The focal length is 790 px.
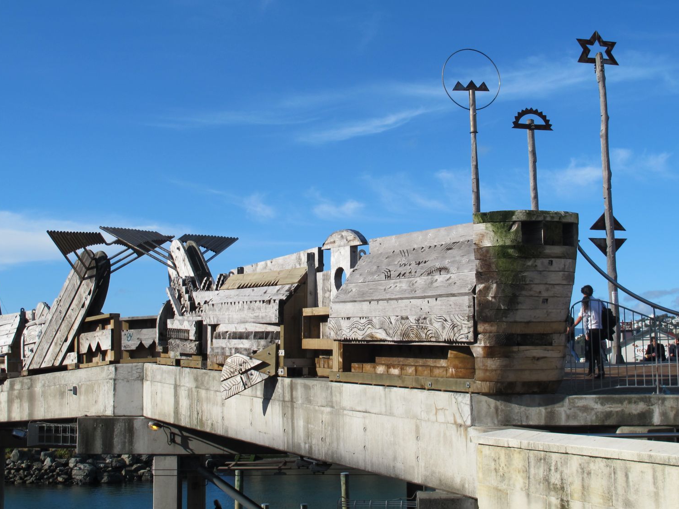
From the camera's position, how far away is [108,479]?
60.5 metres

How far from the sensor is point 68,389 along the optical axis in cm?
1766

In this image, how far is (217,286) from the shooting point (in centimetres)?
1498

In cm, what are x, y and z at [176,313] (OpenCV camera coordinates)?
(-334, 121, 1614)

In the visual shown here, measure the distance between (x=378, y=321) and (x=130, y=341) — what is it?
9444 mm

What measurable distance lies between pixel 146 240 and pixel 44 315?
4.58 m

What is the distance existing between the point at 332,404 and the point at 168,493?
6.43 meters

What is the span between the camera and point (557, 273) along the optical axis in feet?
25.2

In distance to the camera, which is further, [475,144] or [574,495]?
[475,144]

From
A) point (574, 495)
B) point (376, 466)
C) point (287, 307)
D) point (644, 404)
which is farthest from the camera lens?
point (287, 307)

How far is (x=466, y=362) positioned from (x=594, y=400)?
1.30 meters

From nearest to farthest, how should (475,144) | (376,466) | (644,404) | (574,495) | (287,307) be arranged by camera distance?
(574,495) → (644,404) → (376,466) → (287,307) → (475,144)

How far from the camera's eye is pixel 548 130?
75.5 feet

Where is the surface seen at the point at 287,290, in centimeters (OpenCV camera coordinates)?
(-78, 54, 1188)

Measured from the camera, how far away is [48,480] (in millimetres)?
60988

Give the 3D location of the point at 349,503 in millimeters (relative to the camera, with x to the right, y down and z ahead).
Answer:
(314, 8210, 25859)

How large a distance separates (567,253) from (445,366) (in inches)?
69.8

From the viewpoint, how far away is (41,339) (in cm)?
2001

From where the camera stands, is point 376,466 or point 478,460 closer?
point 478,460

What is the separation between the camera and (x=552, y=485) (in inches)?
251

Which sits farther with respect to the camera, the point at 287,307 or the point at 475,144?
the point at 475,144

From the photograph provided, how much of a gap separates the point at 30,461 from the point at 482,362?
213ft

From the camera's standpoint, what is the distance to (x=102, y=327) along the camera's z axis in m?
18.4
